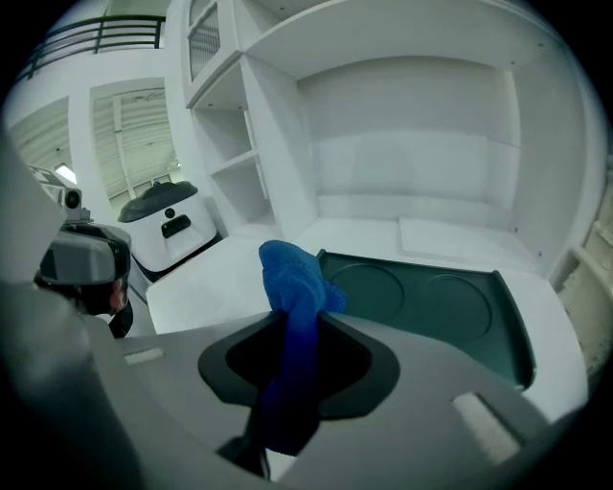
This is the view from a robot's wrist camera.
Estimate depth: the spot at pixel (202, 133). (Unit: inches) 14 inches
Estimate depth: the spot at pixel (269, 159). (Unit: inches) 12 inches
Estimate depth: the spot at pixel (342, 265). (Unit: inches) 7 inches
Estimate depth: the spot at pixel (253, 249). (Unit: inches) 16 inches
